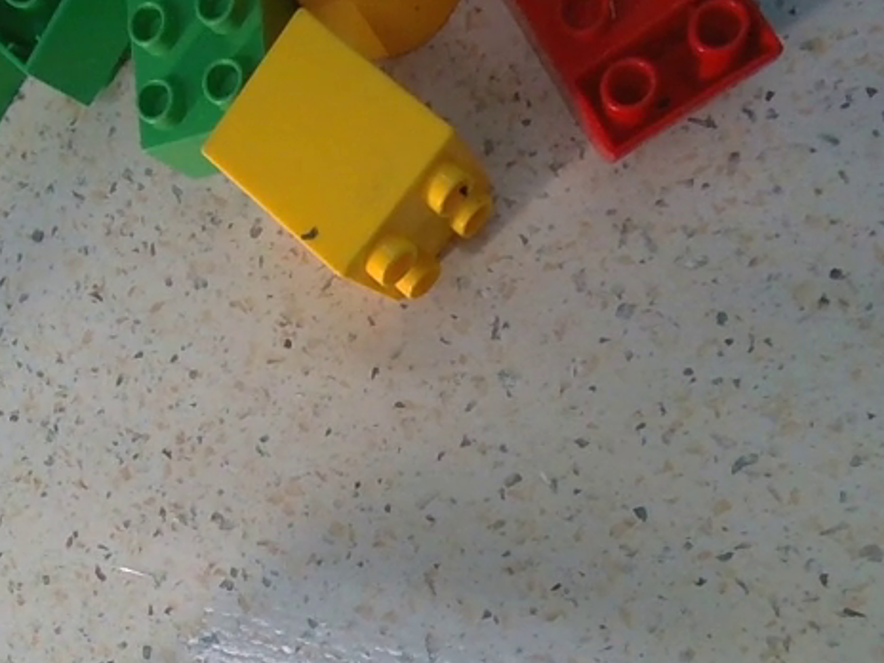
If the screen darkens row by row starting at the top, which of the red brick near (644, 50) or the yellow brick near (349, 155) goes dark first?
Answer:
the red brick
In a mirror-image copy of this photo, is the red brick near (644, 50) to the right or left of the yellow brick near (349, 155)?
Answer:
left
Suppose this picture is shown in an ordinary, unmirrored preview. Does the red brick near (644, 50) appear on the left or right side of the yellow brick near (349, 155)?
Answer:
right
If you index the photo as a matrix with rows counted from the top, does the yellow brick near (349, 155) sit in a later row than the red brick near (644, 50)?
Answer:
yes
